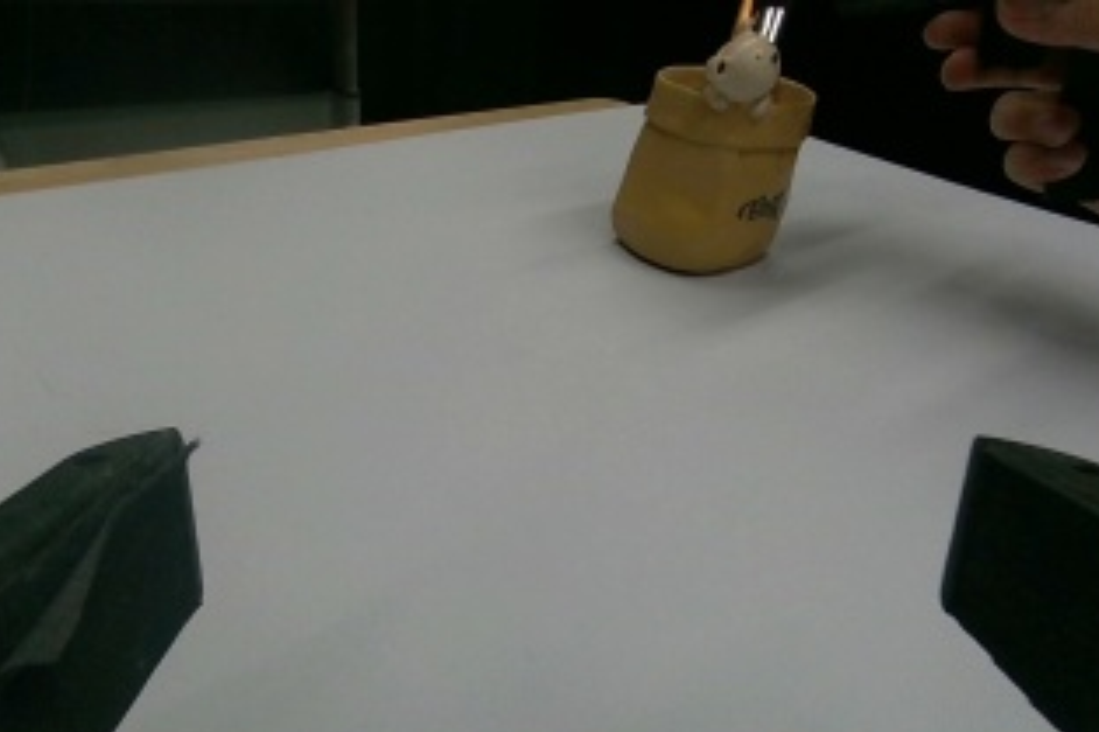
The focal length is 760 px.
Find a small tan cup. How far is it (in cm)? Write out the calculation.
Position in the image: (708, 183)
Edge pixels: (677, 271), (733, 105)
Apparent span = sqrt((733 - 677)**2 + (271 - 105)**2) = 175 px
Actual span ~ 7.4 cm
Depth = focal length * actual span / apparent span = 760 * 7.4 / 175 = 32.1 cm
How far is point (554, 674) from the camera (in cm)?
17.5
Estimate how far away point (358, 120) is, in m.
1.763
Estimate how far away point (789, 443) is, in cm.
25.8
